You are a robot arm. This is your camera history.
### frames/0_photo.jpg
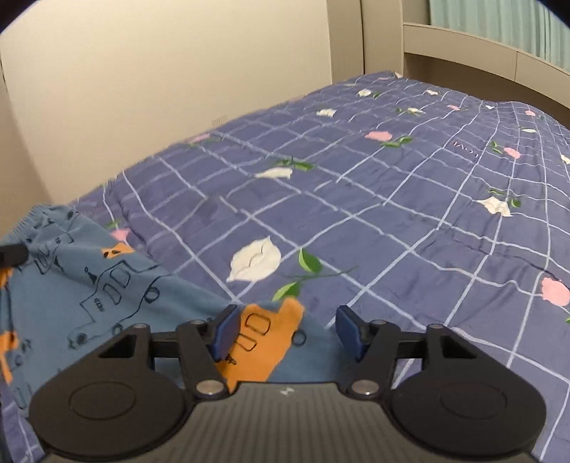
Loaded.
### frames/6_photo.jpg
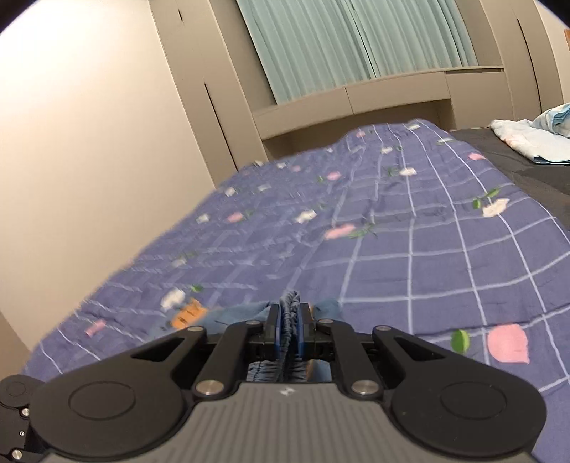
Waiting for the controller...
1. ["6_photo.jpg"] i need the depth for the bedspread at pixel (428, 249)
The camera is 279 millimeters from the bedspread at pixel (428, 249).
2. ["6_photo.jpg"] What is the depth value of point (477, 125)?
Its depth is about 1229 millimeters.
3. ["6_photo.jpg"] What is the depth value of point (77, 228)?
Roughly 1085 millimeters from the viewpoint.
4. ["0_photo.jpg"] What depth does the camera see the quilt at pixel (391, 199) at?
275 millimeters or so.
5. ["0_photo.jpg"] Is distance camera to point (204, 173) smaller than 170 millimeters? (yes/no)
no
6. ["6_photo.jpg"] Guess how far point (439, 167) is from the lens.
It's roughly 486 millimeters from the lens.
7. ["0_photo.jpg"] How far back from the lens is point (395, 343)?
Roughly 77 millimeters.
